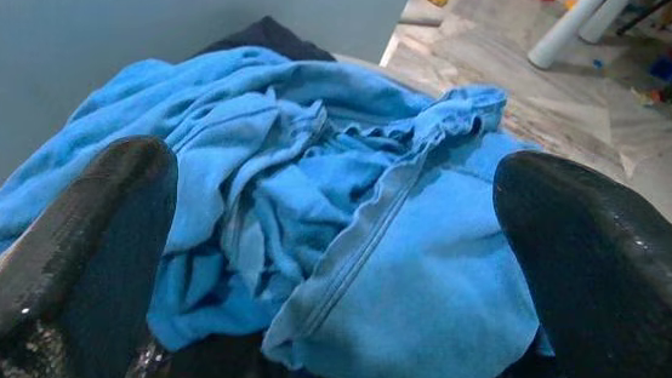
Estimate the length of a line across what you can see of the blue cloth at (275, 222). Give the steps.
Actual size ≈ 13.7 cm
Edge pixels: (239, 333), (327, 63)
Size in the image = √((327 - 239)² + (333 - 63)²) = 284 px
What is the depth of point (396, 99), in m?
0.29
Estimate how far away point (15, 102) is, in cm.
32.0
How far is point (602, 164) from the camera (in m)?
1.39
